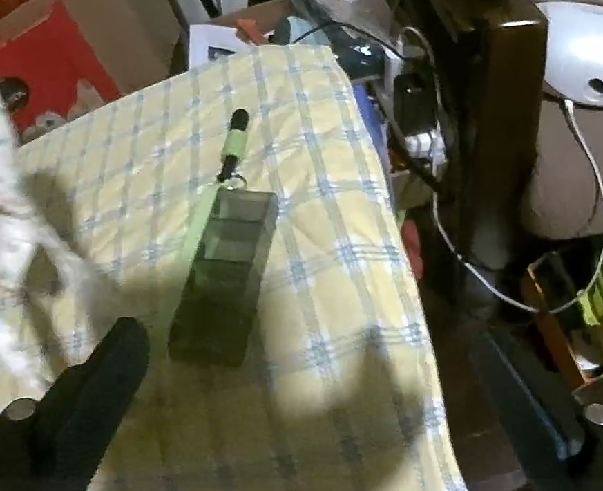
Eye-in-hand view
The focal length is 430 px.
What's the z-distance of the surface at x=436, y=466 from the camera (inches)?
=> 6.3 inches
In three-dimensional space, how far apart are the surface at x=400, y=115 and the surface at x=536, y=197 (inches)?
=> 7.7 inches
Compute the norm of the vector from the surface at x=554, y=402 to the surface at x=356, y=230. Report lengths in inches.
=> 6.5 inches
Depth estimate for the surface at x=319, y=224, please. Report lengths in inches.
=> 9.3 inches
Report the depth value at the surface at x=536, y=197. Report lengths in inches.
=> 17.6 inches
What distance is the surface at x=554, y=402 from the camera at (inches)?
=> 2.8 inches
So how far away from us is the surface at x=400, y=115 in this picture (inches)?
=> 19.4 inches
